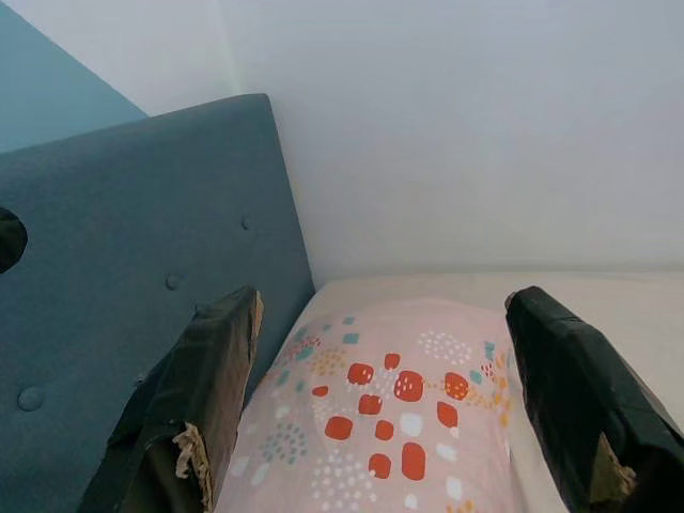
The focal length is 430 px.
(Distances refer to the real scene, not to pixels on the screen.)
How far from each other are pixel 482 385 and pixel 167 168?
491 mm

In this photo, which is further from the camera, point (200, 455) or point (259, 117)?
point (259, 117)

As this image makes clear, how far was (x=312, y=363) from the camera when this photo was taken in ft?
1.826

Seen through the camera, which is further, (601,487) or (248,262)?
(248,262)

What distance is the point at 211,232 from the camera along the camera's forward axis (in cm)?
67.5

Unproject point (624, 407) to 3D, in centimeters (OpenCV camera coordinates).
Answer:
(4.2, 2.3, 6.4)

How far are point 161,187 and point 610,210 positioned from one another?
787 millimetres

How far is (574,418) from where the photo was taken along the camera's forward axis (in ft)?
0.240

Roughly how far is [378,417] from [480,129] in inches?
23.03

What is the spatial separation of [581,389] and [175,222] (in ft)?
1.959

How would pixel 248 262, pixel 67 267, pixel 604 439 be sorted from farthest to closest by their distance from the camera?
pixel 248 262
pixel 67 267
pixel 604 439

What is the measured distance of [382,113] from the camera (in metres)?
0.847

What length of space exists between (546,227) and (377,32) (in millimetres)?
493

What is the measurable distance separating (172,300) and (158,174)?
16.9 cm

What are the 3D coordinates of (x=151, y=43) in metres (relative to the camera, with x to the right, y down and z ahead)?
(-0.302, -0.332, 0.692)

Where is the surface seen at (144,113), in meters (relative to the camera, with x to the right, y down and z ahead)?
(-0.302, -0.212, 0.670)

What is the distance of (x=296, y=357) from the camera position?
1.945 ft

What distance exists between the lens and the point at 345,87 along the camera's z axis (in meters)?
0.844

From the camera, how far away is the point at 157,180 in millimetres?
572

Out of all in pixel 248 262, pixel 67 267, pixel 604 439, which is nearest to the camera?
pixel 604 439

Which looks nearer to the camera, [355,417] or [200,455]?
[200,455]

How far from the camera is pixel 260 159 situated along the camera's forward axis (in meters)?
0.835

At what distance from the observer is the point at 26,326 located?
15.57 inches
